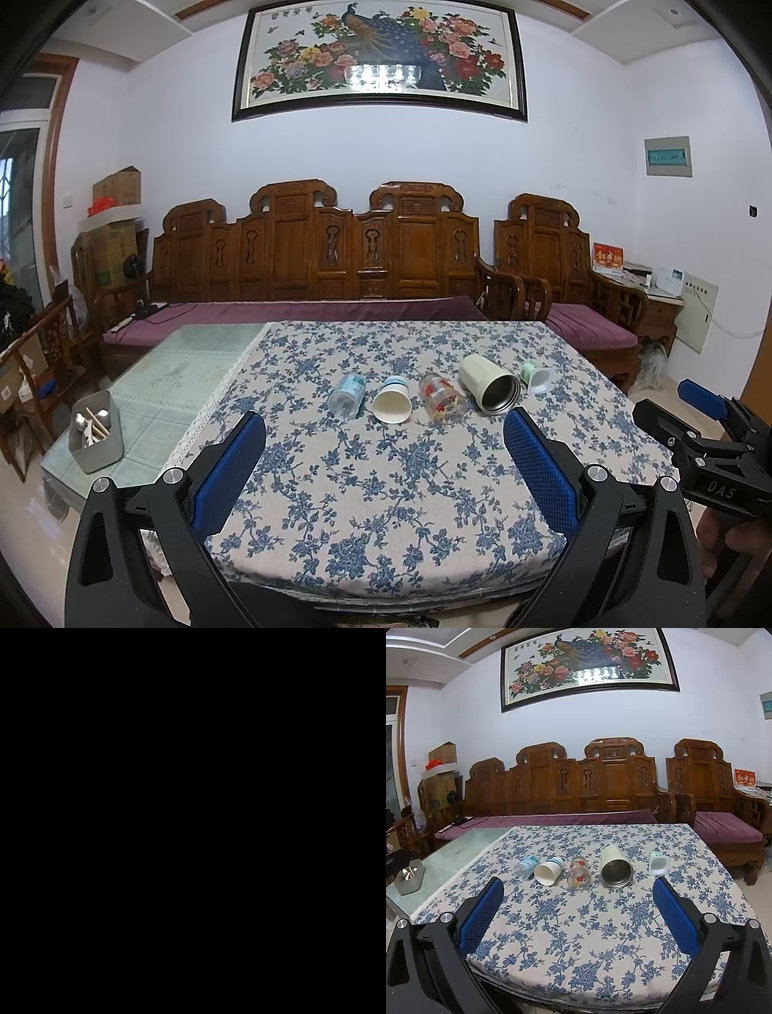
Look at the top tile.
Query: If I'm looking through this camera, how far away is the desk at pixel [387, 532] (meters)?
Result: Maybe 0.319 m.
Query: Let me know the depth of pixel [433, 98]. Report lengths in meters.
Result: The camera is 1.330 m from pixel [433, 98].
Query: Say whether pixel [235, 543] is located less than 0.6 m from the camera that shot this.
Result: yes
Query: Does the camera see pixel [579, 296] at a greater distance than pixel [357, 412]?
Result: yes
